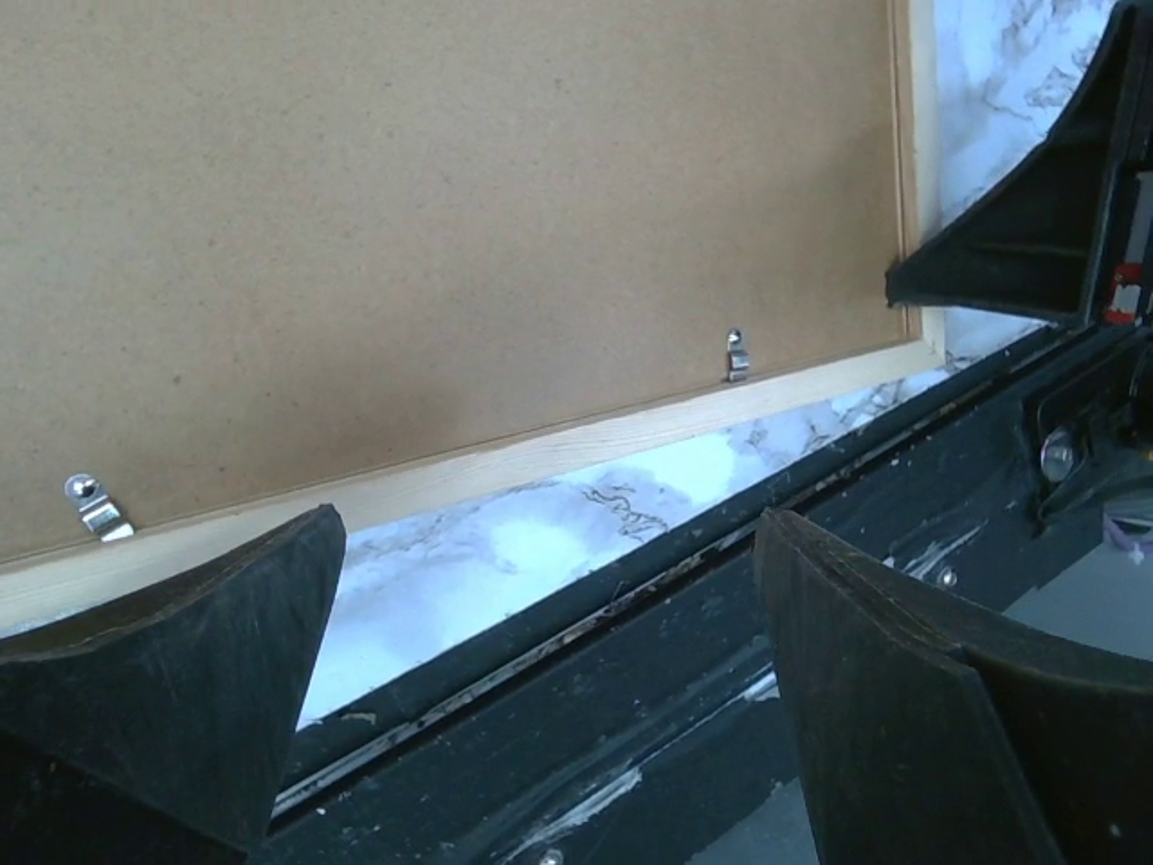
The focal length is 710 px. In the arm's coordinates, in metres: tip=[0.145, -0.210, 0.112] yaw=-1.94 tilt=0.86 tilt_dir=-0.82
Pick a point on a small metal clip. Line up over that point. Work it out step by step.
Small metal clip: pixel (85, 491)
Spot straight below the gripper: (437, 467)
Error right in the picture: about -0.097 m
Error up in the picture: about 0.000 m
Picture right, in the arm's axes = (cos(yaw), sin(yaw)) = (cos(-1.94), sin(-1.94)) = (-0.361, -0.933)
Picture up, in the arm's axes = (-sin(yaw), cos(yaw)) = (0.933, -0.361)
Move = error right * picture right + error up * picture up = -0.097 * (-0.361, -0.933) + 0.000 * (0.933, -0.361) = (0.035, 0.091) m
Goal = tip + move = (0.145, -0.210) + (0.035, 0.091) = (0.180, -0.119) m
Distance to move = sqrt(0.035^2 + 0.091^2) = 0.097 m
Lined up before moving (within 0.02 m)? 0.097 >= 0.02, so no
